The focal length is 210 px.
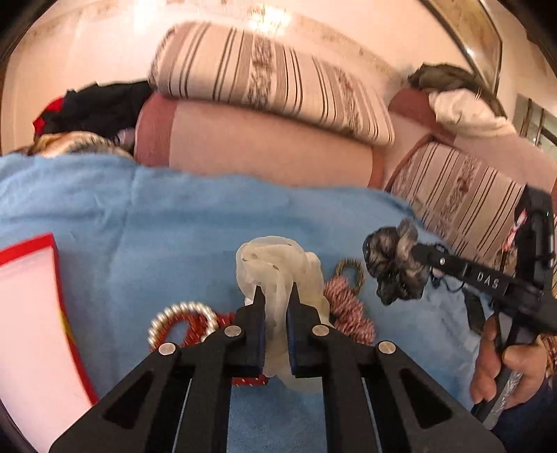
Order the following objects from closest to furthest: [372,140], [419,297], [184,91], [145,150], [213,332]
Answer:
[213,332] → [419,297] → [184,91] → [145,150] → [372,140]

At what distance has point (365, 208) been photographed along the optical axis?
0.549 m

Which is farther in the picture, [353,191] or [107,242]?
[353,191]

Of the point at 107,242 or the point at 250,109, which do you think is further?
the point at 250,109

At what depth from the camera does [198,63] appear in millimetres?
332

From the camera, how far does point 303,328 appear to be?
3.13 inches

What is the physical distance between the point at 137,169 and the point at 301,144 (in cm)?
41.7

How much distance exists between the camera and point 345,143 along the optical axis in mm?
590

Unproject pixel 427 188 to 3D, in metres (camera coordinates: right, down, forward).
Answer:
(0.524, -0.155, 0.599)

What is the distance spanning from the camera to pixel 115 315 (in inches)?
5.93

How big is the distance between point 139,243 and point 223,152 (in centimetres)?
32.1

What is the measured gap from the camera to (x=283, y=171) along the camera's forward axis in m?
0.552

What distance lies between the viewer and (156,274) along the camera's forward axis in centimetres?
20.7

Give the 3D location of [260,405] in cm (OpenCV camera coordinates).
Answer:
(-1.4, 14.6, 13.7)

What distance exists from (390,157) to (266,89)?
556mm

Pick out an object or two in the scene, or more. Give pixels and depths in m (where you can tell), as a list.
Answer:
- red bead string [195,329]
- pearl ring [180,315]
- dark gray scrunchie [393,264]: 0.205 m
- blue blanket [195,223]: 0.297 m
- small brown ring [350,274]
- white scrunchie [274,268]: 0.105 m

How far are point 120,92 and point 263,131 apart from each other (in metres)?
0.457

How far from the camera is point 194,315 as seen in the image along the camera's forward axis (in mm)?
183
